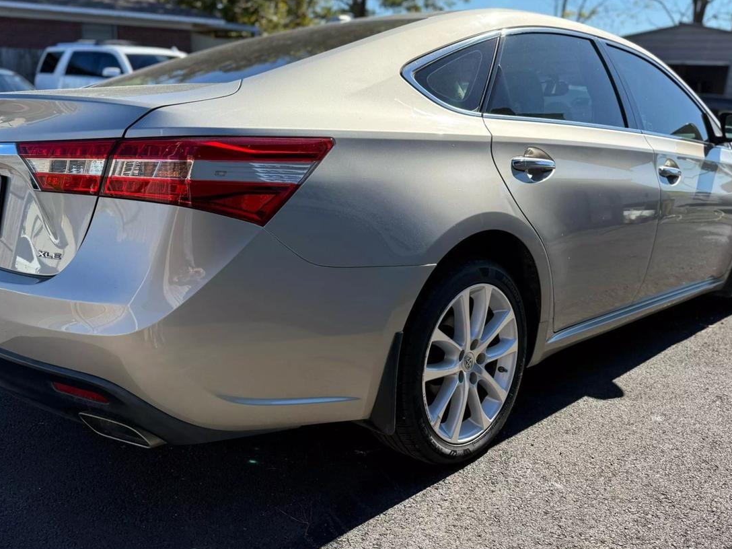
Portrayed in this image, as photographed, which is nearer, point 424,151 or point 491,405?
point 424,151

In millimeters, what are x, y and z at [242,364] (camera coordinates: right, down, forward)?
(-347, 253, 2209)

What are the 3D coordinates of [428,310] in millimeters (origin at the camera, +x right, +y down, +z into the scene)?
(205, 119, 2610)

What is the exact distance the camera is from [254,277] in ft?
7.07

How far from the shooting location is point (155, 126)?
2.12 metres

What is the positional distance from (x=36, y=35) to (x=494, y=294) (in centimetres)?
2010

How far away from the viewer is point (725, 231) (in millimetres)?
4528

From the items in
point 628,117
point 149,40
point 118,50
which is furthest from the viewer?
point 149,40

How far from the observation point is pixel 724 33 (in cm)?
2217

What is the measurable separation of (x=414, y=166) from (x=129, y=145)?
87 cm

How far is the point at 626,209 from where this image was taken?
3.48 metres

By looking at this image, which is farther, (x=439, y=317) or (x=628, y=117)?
(x=628, y=117)

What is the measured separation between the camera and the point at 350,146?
7.68 feet

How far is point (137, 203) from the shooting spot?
83.7 inches

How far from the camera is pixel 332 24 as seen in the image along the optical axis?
3535 millimetres

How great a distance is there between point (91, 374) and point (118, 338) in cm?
18

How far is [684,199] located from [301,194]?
251 cm

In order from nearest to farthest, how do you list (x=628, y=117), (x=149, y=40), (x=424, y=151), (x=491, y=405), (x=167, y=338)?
(x=167, y=338), (x=424, y=151), (x=491, y=405), (x=628, y=117), (x=149, y=40)

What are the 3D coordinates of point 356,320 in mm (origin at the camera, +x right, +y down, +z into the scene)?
(-30, 140, 2385)

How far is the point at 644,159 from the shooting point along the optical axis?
3.67 metres

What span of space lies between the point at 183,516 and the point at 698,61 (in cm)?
2345

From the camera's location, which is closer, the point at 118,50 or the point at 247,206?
the point at 247,206

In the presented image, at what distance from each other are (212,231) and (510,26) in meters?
1.74
